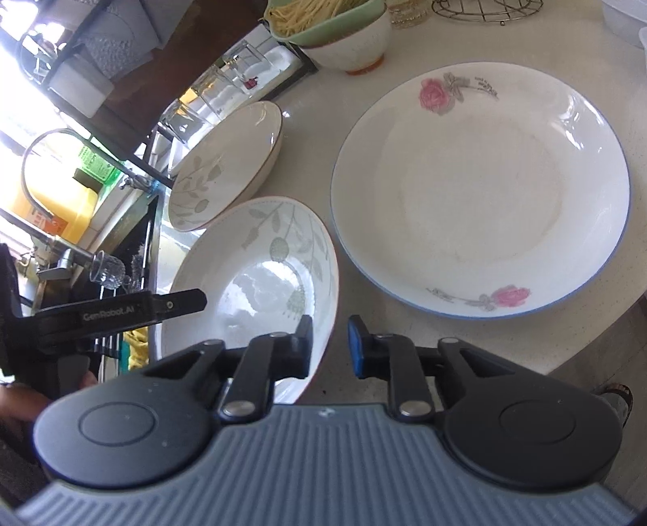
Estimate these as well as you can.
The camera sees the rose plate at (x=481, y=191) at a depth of 17.9 centimeters.
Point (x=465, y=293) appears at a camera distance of 15.3 centimeters.
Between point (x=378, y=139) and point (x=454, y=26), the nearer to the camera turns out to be point (x=378, y=139).
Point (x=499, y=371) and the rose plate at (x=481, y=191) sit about 14.6 centimeters from each other.
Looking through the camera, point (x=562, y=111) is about 14.3 centimeters away.
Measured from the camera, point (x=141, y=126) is 40.0 centimeters away.
